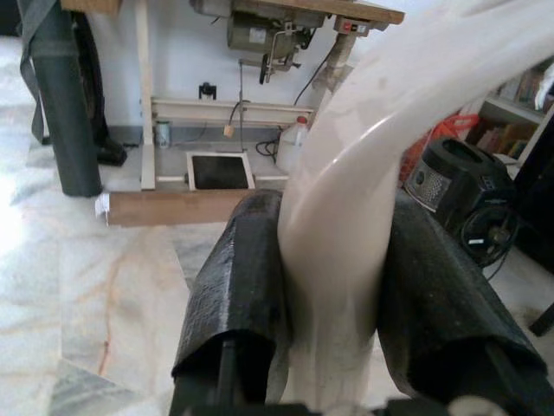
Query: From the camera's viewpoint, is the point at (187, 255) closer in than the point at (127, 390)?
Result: No
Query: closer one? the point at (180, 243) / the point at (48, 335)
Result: point at (48, 335)
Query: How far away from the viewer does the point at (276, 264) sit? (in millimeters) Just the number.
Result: 63
